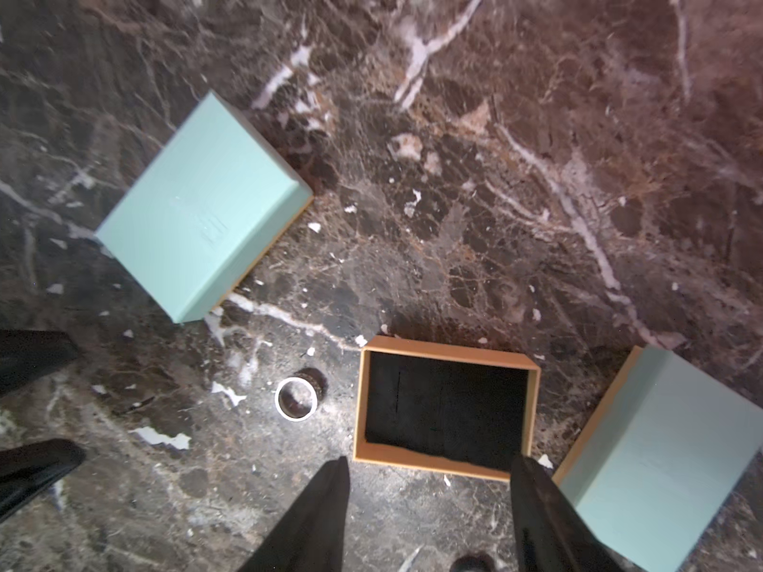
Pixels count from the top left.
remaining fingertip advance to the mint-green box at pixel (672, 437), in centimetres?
3.1
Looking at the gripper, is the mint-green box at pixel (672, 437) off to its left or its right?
right
